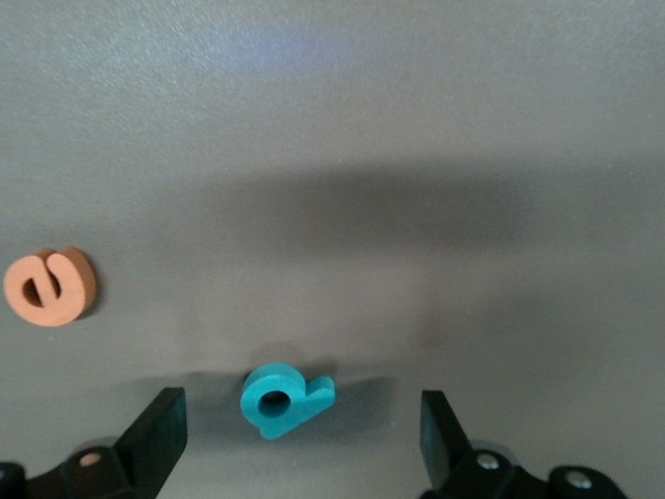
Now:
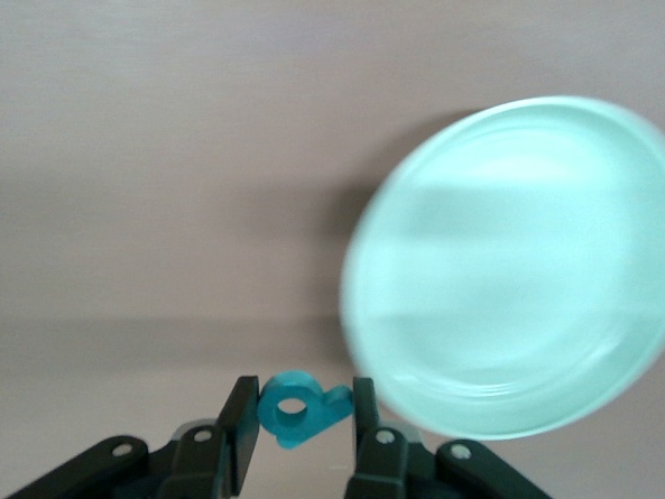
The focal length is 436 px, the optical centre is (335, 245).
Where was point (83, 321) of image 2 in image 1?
[332, 269]
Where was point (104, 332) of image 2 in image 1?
[365, 284]
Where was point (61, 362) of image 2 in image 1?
[297, 341]
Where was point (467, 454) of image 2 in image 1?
on the gripper
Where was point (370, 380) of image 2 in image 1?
on the gripper
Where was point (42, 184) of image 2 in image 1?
[270, 34]
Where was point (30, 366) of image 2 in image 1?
[253, 350]
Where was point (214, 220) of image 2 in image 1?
[545, 68]
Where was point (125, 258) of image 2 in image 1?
[399, 153]
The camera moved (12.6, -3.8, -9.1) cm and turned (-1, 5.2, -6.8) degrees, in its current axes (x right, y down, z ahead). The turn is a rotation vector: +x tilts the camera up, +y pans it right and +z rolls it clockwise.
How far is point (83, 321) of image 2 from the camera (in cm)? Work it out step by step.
Match in image 1: (332, 269)
Lens distortion: small
With the camera's turn undone = (332, 269) rotated by (1, -5.2, 6.8) degrees = (290, 259)
Parallax in x = 290 - 83 = 207 px
Pixels from centre = 290 - 335 = -45 px
Depth = (focal length * move right - pixels from centre * move ahead) / parallax = (436 * 12.6 - (-45) * (-9.1)) / 207 = (5493.6 - 409.5) / 207 = 5084.1 / 207 = 24.6 cm
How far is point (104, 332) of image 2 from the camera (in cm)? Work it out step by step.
Match in image 1: (365, 284)
Lens distortion: small
With the camera's turn undone = (365, 284) rotated by (1, -5.2, 6.8) degrees = (321, 277)
Parallax in x = 321 - 104 = 217 px
Pixels from centre = 321 - 335 = -14 px
Depth = (focal length * move right - pixels from centre * move ahead) / parallax = (436 * 12.6 - (-14) * (-9.1)) / 217 = (5493.6 - 127.4) / 217 = 5366.2 / 217 = 24.7 cm
